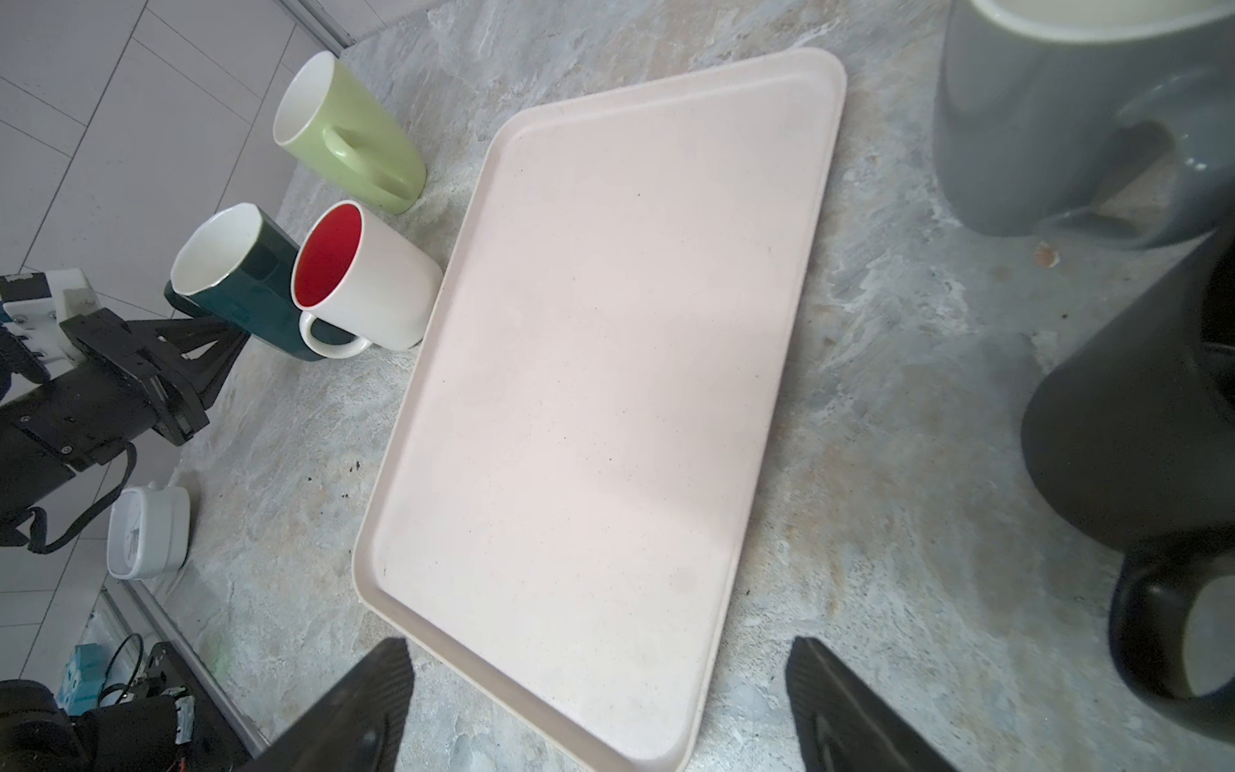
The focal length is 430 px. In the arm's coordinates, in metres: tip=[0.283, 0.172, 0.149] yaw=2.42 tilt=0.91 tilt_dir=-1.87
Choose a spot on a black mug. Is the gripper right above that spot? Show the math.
Black mug: at (1091, 443)
Spot straight below the gripper: (734, 614)
Offset right in the picture ≈ 0.125 m
Offset up in the picture ≈ 0.052 m
Picture right, in the arm's axes = (cos(yaw), sin(yaw)) = (cos(2.42), sin(2.42)) = (-0.751, 0.661)
Picture up, in the arm's axes = (-sin(yaw), cos(yaw)) = (-0.661, -0.751)
Move = offset right * picture right + offset up * picture up = 0.125 * (-0.751, 0.661) + 0.052 * (-0.661, -0.751) = (-0.128, 0.044) m
New position = tip + move = (0.283, 0.172) + (-0.128, 0.044) = (0.155, 0.216) m
Length of the move = sqrt((-0.128)^2 + 0.044^2) = 0.135 m
Lined up (within 0.02 m)? 0.135 >= 0.02, so no
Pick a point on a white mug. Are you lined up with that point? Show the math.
White mug: at (366, 282)
Spot straight below the gripper: (734, 614)
Offset right in the picture ≈ -0.233 m
Offset up in the picture ≈ 0.206 m
Picture right, in the arm's axes = (cos(yaw), sin(yaw)) = (cos(2.42), sin(2.42)) = (-0.751, 0.661)
Picture up, in the arm's axes = (-sin(yaw), cos(yaw)) = (-0.661, -0.751)
Move = offset right * picture right + offset up * picture up = -0.233 * (-0.751, 0.661) + 0.206 * (-0.661, -0.751) = (0.039, -0.309) m
New position = tip + move = (0.283, 0.172) + (0.039, -0.309) = (0.322, -0.137) m
Length of the move = sqrt(0.039^2 + (-0.309)^2) = 0.311 m
Lined up (within 0.02 m)? 0.311 >= 0.02, so no
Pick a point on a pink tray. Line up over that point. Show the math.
Pink tray: at (550, 540)
Spot straight below the gripper: (734, 614)
Offset right in the picture ≈ -0.108 m
Offset up in the picture ≈ 0.035 m
Picture right, in the arm's axes = (cos(yaw), sin(yaw)) = (cos(2.42), sin(2.42)) = (-0.751, 0.661)
Picture up, in the arm's axes = (-sin(yaw), cos(yaw)) = (-0.661, -0.751)
Move = offset right * picture right + offset up * picture up = -0.108 * (-0.751, 0.661) + 0.035 * (-0.661, -0.751) = (0.058, -0.098) m
New position = tip + move = (0.283, 0.172) + (0.058, -0.098) = (0.341, 0.074) m
Length of the move = sqrt(0.058^2 + (-0.098)^2) = 0.114 m
Lined up already (within 0.02 m)? 0.114 >= 0.02, so no
